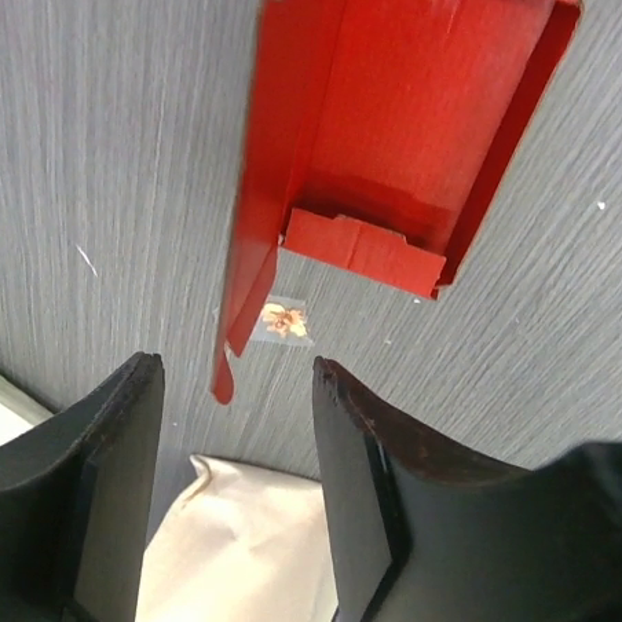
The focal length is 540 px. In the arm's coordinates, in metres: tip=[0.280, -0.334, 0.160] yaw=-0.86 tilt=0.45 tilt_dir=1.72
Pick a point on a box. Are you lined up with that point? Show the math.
Box: pixel (398, 127)
Spot straight below the gripper: (353, 167)
Offset right in the image ~ 0.018 m
Offset up in the image ~ 0.022 m
Image right, in the arm's axes = (cos(yaw), sin(yaw)) = (cos(-0.86), sin(-0.86)) = (0.652, -0.758)
Image up, in the arm's axes = (-sin(yaw), cos(yaw)) = (0.758, 0.652)
Move = offset right * image right + offset up * image up = 0.018 * (0.652, -0.758) + 0.022 * (0.758, 0.652) = (0.028, 0.001) m
Target = tip + move = (0.280, -0.334) + (0.028, 0.001) = (0.308, -0.333) m
Distance to move = sqrt(0.028**2 + 0.001**2) = 0.028 m
Lined up (within 0.02 m)? 0.028 >= 0.02, so no
